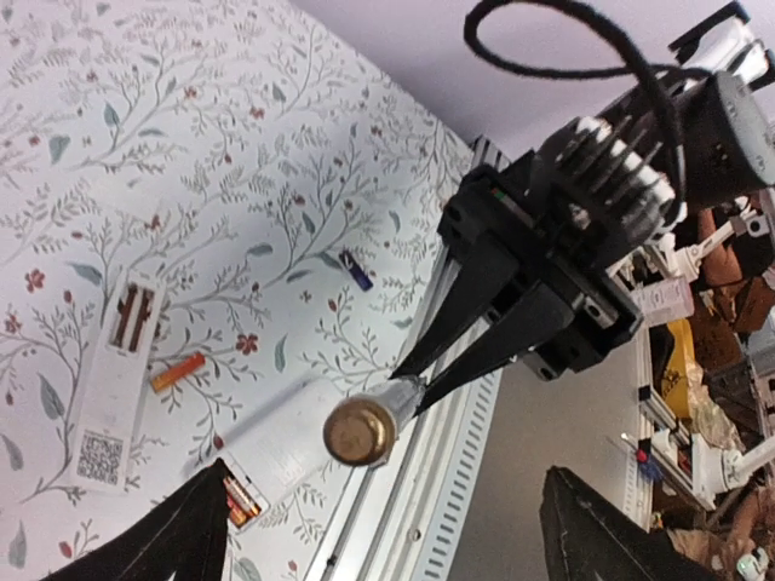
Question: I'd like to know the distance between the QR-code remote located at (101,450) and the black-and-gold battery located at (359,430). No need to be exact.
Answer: 21 centimetres

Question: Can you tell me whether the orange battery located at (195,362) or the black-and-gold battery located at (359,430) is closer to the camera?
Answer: the black-and-gold battery

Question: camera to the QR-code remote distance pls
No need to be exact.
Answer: 19 centimetres

